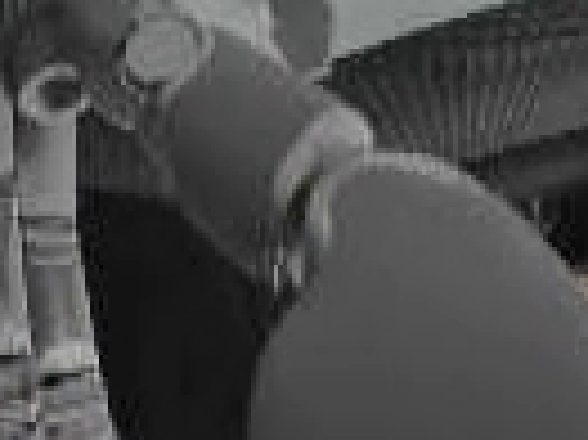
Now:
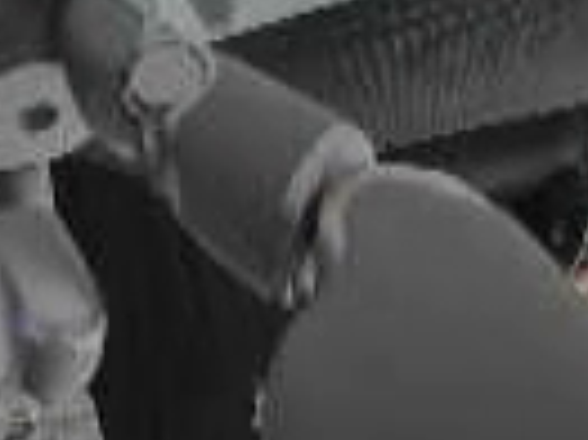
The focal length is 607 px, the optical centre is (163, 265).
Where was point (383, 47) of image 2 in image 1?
[477, 64]
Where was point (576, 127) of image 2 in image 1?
out of view
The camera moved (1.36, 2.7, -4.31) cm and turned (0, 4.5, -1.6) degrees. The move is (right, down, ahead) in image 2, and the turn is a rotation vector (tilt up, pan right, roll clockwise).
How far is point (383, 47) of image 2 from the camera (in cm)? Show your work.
Match in image 1: (477, 64)
Lens distortion: too large to triangulate
Estimated depth: about 36.3 cm
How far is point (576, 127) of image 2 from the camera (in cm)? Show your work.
Match in image 1: out of view, so can't triangulate
Estimated depth: about 117.0 cm
